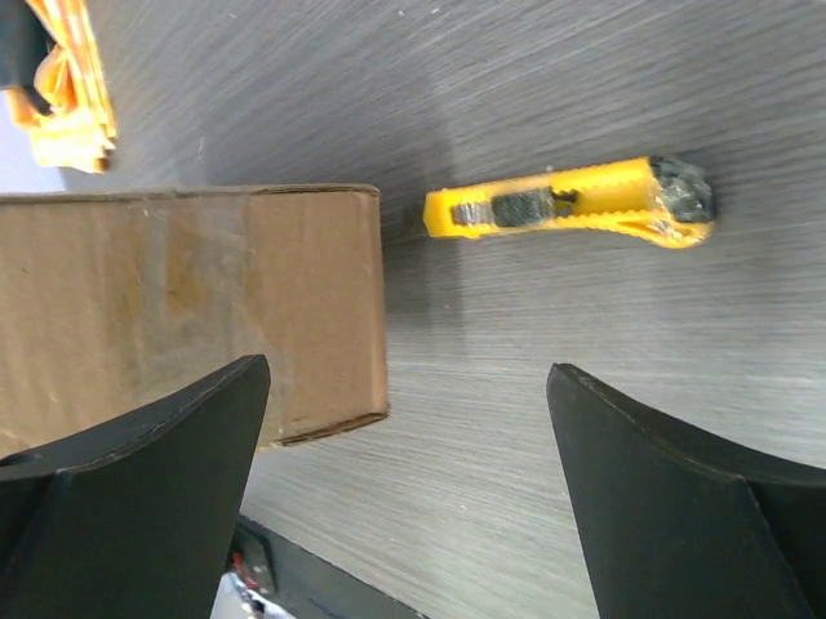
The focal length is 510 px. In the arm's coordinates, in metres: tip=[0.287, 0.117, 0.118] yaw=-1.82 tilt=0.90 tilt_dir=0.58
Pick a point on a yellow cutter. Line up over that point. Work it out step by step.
Yellow cutter: pixel (652, 199)
Going straight down, the gripper lands at: (571, 296)
Offset right in the picture ≈ 0.033 m
Offset up in the picture ≈ 0.046 m
Picture right, in the arm's axes = (cos(yaw), sin(yaw)) = (cos(-1.82), sin(-1.82)) = (-0.247, -0.969)
Picture up, in the arm's axes = (-sin(yaw), cos(yaw)) = (0.969, -0.247)
Move = offset right * picture right + offset up * picture up = 0.033 * (-0.247, -0.969) + 0.046 * (0.969, -0.247) = (0.036, -0.043) m
Target = tip + move = (0.287, 0.117) + (0.036, -0.043) = (0.323, 0.074) m
Length of the move = sqrt(0.036^2 + (-0.043)^2) = 0.056 m
Lined up before the move (within 0.02 m)? 0.056 >= 0.02, so no
